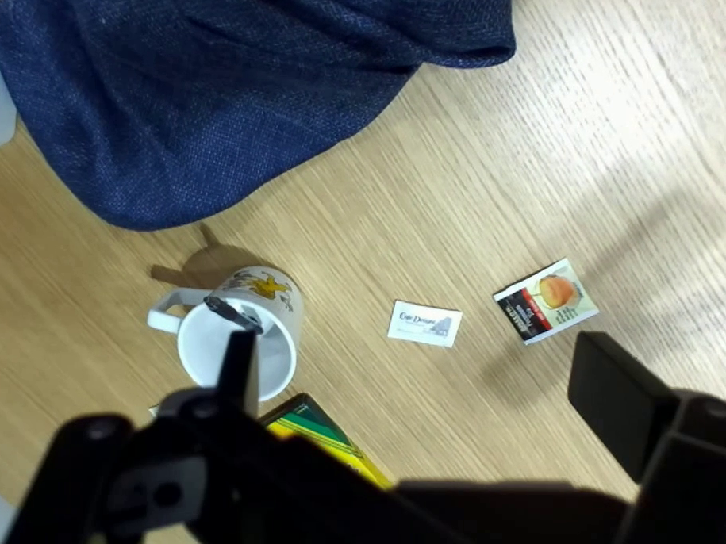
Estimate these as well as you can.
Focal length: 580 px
Estimate the fruit packet near column 543, row 302's real width, not how big it looks in the image. (in cm) Approx. 6.2 centimetres
